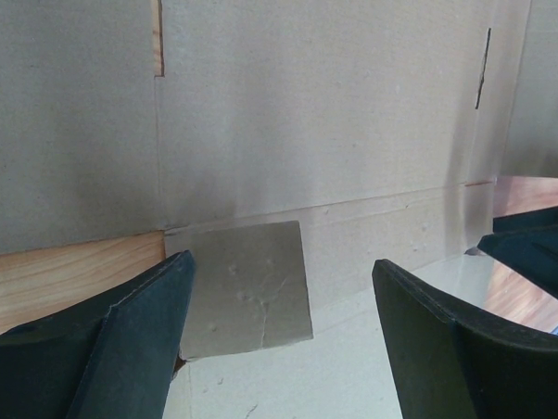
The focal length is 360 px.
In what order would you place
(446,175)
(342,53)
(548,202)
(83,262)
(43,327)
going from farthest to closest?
(548,202) > (446,175) > (342,53) > (83,262) > (43,327)

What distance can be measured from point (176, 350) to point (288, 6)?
0.512ft

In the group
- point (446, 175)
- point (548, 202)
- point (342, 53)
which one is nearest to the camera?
point (342, 53)

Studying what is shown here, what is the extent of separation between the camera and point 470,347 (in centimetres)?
7.0

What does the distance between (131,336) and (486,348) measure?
81mm

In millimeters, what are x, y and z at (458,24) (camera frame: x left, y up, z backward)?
(-127, 131, -254)

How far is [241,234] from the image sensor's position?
157 mm

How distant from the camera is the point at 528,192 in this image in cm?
40.9

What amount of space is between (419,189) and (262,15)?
16.8 cm

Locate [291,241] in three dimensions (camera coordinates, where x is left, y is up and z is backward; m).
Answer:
(-0.006, -0.014, -0.160)

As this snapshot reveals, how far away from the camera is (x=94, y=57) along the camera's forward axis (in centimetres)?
12.6

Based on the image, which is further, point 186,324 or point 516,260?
point 516,260

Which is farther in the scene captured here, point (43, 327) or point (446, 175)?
point (446, 175)

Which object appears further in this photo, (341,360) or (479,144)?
(479,144)

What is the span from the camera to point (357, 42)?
0.652ft

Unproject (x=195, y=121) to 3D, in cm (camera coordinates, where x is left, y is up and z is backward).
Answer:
(3.5, 3.7, -15.2)

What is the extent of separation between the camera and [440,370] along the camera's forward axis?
0.272 feet

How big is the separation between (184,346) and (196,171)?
0.073 metres

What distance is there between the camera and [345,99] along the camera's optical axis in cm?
20.2

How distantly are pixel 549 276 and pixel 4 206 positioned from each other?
0.319 m

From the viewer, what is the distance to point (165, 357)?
11.7 centimetres

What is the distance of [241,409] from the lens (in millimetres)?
199

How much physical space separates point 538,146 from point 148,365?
0.382 meters
